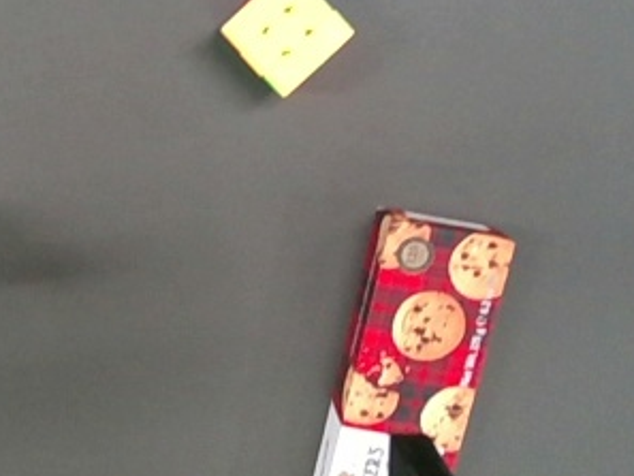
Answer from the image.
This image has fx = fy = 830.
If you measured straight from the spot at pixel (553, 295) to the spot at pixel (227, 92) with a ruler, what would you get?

275 mm

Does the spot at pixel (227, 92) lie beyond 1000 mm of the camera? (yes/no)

No

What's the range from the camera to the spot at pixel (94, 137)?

Roughly 532 mm.

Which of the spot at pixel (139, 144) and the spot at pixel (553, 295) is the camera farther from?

I think the spot at pixel (553, 295).

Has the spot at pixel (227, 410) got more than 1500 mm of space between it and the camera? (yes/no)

No

